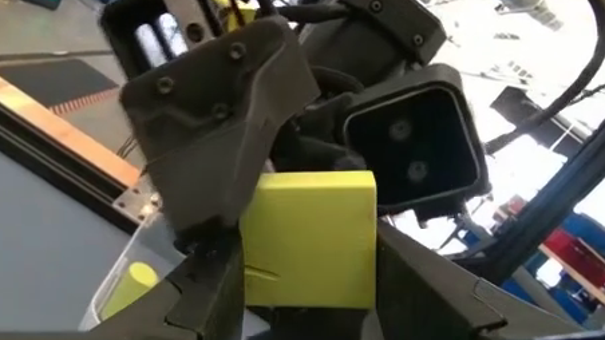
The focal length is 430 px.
For the yellow-green cube located at (309, 240) versus point (366, 11), closer to the camera is the yellow-green cube located at (309, 240).
Of the two, point (14, 95) and point (89, 97), the one nearest the camera is point (14, 95).
From the lens, point (201, 220) is about 3 inches away.
A straight line from point (89, 97) to the yellow-green cube located at (309, 240) would be 121 inches long.
Point (38, 151) lies at roughly 20 inches from the camera.
Point (486, 39) lies at roughly 170 inches from the camera.
From point (486, 39) to point (14, 95) it is 176 inches.
